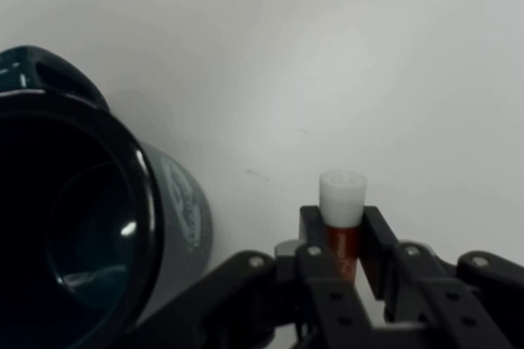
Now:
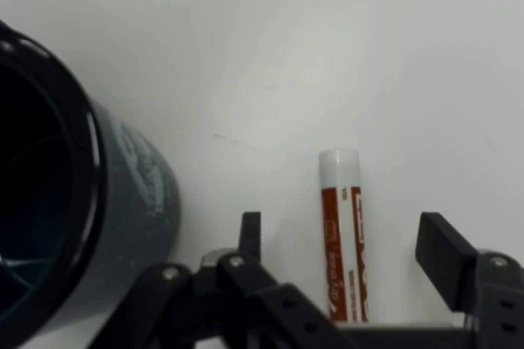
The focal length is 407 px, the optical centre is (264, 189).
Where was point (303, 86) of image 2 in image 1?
[332, 131]
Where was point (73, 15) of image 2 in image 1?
[126, 52]
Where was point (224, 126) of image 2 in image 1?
[257, 163]
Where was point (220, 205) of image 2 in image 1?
[249, 235]
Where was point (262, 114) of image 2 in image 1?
[292, 154]
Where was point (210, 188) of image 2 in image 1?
[241, 219]
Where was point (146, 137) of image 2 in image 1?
[186, 168]
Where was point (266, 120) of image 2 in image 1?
[295, 160]
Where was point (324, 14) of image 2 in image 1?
[356, 64]
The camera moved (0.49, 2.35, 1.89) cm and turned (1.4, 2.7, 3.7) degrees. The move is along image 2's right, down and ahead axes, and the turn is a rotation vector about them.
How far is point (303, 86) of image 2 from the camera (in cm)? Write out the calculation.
In image 1: (332, 131)
Lens distortion: small
Corrected for the turn = (332, 131) rotated by (-1.4, -2.7, -3.7) degrees = (309, 138)
Shift in y = 138 − 86 = 52 px
Pixels from centre = 138 − 189 = -51 px
Depth = (focal length × move down − pixels from centre × move ahead) / shift = (407 × 2.35 − (-51) × 1.89) / 52 = (956.45 − (-96.39)) / 52 = 1052.84 / 52 = 20.2 cm
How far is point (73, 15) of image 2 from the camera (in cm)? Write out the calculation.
In image 1: (126, 52)
Lens distortion: small
Corrected for the turn = (126, 52) rotated by (-1.4, -2.7, -3.7) degrees = (97, 71)
Shift in y = 71 − 15 = 56 px
Pixels from centre = 71 − 189 = -118 px
Depth = (focal length × move down − pixels from centre × move ahead) / shift = (407 × 2.35 − (-118) × 1.89) / 56 = (956.45 − (-223.02)) / 56 = 1179.47 / 56 = 21.1 cm
